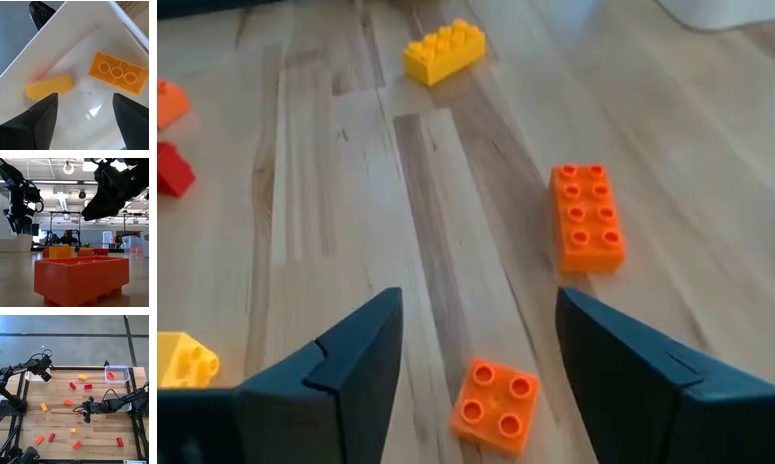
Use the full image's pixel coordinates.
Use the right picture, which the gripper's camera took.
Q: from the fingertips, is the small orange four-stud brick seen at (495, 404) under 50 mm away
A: no
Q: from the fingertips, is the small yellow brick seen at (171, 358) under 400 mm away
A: yes
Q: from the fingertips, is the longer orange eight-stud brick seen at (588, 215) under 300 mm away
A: yes
